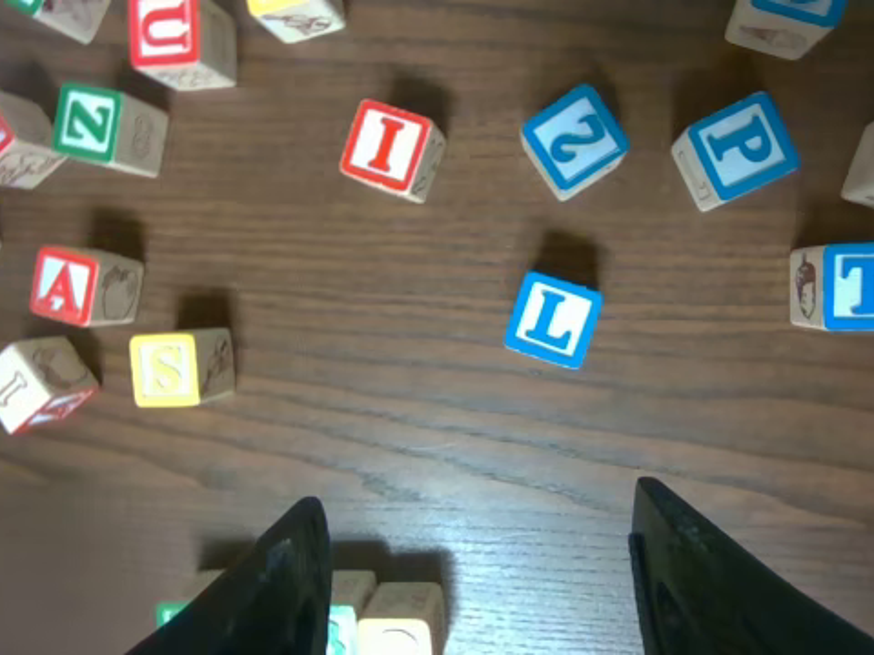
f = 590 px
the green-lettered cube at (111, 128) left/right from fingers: Left: 147 millimetres.
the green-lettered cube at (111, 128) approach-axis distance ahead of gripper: 182 millimetres.
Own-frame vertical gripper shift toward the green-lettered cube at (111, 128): Up.
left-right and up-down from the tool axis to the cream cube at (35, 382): Left: 187 millimetres, down: 58 millimetres.
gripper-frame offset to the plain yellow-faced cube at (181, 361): Left: 118 millimetres, down: 44 millimetres, forward: 143 millimetres.
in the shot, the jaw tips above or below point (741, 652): Above.
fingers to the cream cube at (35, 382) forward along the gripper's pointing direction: 148 millimetres.
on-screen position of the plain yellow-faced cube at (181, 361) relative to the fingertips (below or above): Above.
